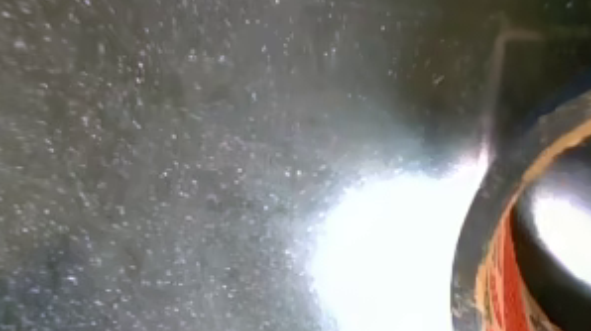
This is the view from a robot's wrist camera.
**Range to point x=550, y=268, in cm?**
It's roughly 15.6 cm from the lens.

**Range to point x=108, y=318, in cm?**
It's roughly 22.2 cm from the lens.

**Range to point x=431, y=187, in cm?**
It's roughly 16.4 cm from the lens.

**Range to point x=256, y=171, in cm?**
It's roughly 18.5 cm from the lens.

